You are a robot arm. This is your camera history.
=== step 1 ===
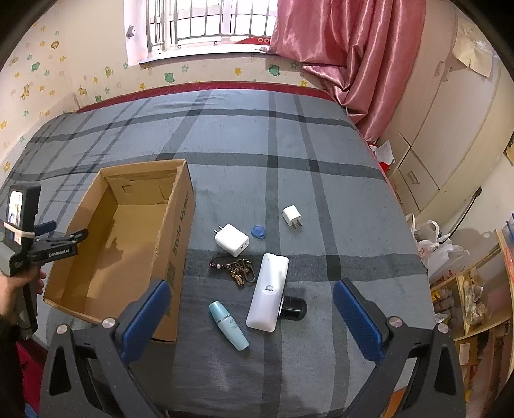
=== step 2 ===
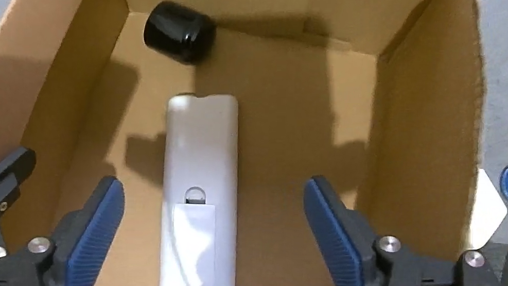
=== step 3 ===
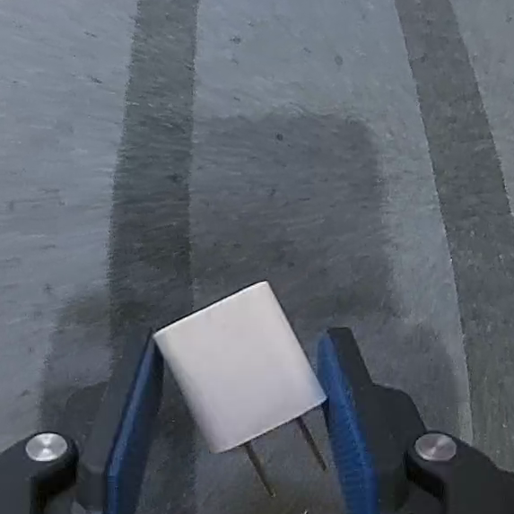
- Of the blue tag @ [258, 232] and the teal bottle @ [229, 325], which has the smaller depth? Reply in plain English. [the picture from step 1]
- It's the teal bottle.
